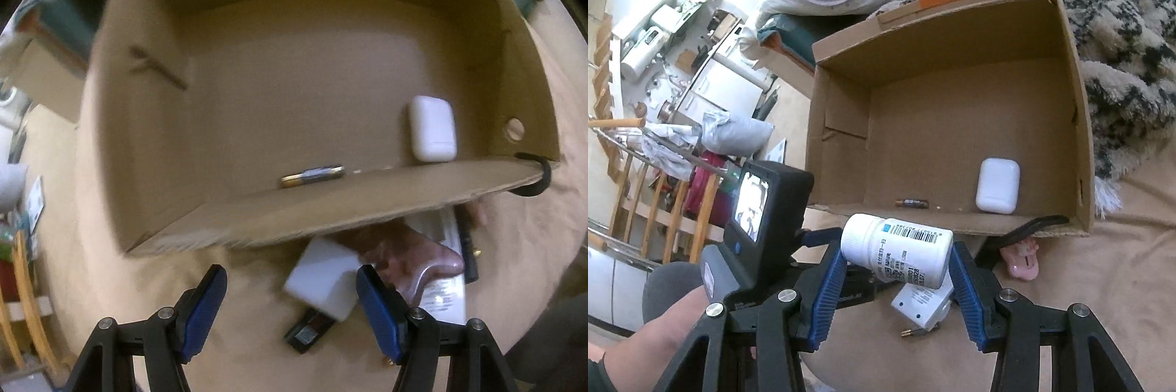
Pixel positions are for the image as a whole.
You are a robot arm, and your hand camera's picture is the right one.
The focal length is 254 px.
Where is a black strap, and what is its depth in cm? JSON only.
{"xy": [1028, 227], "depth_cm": 15.1}
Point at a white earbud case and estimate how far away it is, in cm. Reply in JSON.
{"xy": [997, 187], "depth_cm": 23.6}
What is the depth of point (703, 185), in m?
1.499
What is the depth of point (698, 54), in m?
1.922
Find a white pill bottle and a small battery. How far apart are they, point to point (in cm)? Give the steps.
White pill bottle: pixel (897, 252), depth ≈ 9.9 cm
Small battery: pixel (913, 202), depth ≈ 30.4 cm
Offset in the image plane ≈ 1.9 cm
Depth offset = 30.4 − 9.9 = 20.5 cm
Straight-line distance = √(offset in the image plane² + depth offset²) = √(1.9² + 20.5²) = 20.6 cm
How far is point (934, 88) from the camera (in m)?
0.304
